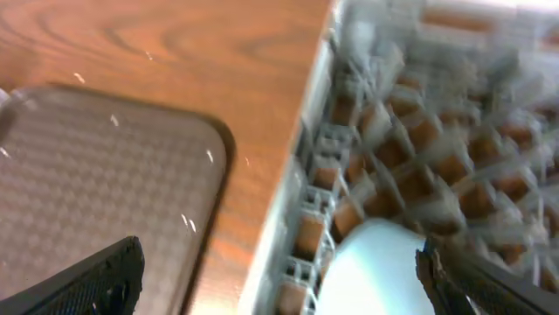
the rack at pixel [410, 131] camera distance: 28 cm
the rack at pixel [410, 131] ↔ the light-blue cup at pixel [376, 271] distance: 17 cm
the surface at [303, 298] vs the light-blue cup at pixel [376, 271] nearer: The light-blue cup at pixel [376, 271]
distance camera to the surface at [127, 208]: 30 cm
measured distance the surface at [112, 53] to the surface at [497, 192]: 46 cm
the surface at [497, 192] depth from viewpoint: 26 cm
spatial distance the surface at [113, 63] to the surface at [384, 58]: 33 cm
